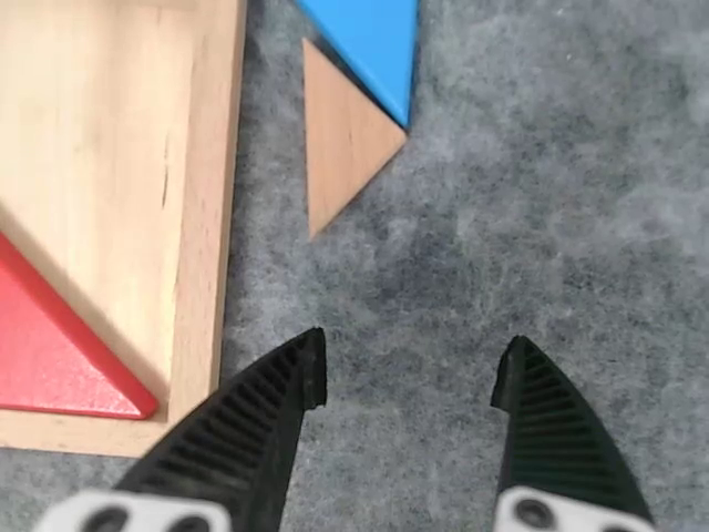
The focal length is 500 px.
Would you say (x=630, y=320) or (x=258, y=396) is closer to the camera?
(x=258, y=396)

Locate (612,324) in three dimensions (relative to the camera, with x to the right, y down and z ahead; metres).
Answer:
(0.068, 0.016, 0.137)

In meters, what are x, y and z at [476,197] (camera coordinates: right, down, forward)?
(0.029, -0.018, 0.132)

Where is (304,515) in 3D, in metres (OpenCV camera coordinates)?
(-0.017, 0.069, 0.139)

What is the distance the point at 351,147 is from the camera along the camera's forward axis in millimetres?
121

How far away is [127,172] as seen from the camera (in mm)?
126

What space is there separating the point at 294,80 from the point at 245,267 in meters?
0.050

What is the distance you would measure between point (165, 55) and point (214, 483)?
3.94 inches

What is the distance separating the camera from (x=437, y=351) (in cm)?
13.6

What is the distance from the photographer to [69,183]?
0.126 m

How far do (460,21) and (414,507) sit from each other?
0.426 feet

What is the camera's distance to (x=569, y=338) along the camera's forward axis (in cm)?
13.7

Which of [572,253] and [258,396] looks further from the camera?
[572,253]

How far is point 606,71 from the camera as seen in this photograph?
130 millimetres

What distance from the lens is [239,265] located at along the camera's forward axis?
0.132m

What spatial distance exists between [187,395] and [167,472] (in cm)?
4.6

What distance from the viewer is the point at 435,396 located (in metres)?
0.137

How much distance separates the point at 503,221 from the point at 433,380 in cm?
4.7

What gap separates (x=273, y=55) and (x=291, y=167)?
2.8 cm

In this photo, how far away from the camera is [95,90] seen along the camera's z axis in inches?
4.86
